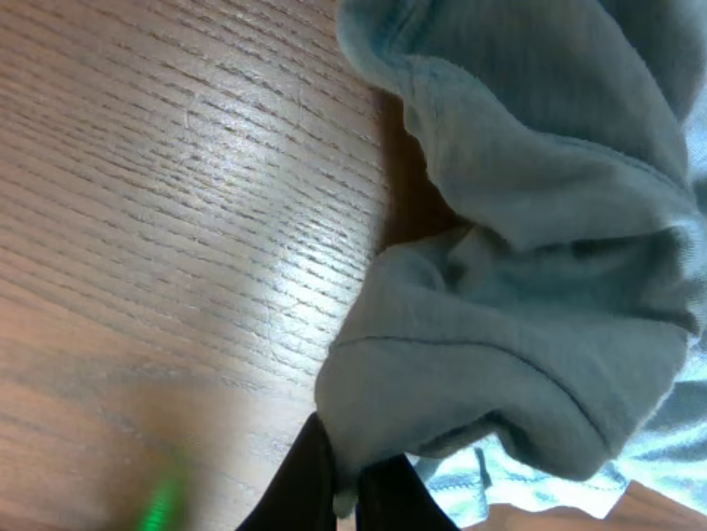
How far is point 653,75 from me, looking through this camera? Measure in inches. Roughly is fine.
Approx. 4 in
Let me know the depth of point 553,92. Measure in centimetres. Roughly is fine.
Approx. 11 cm
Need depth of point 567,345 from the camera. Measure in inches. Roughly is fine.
Approx. 4 in
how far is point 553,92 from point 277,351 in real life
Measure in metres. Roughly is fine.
Approx. 0.12 m
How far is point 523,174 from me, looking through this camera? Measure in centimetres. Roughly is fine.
Approx. 11 cm
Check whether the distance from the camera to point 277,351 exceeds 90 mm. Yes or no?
Yes
